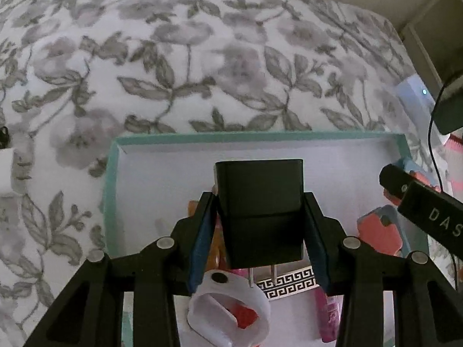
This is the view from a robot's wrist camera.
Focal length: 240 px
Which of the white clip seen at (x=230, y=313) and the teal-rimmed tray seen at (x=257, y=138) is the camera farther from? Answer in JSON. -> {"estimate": "teal-rimmed tray"}
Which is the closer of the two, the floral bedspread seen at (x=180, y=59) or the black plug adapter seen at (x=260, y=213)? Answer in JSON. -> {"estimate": "black plug adapter"}
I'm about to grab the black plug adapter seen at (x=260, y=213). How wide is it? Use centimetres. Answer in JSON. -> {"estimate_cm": 3.7}
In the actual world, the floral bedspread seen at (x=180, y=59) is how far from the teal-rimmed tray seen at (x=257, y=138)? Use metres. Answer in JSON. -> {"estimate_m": 0.113}
